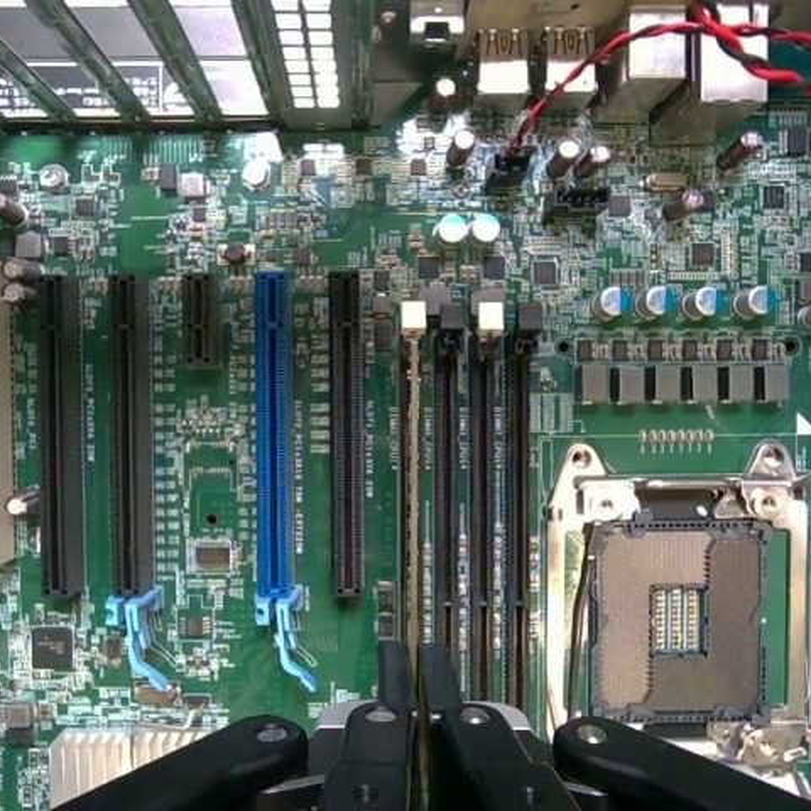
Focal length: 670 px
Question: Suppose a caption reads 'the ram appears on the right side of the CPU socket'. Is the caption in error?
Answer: yes

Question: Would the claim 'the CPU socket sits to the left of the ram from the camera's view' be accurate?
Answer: no

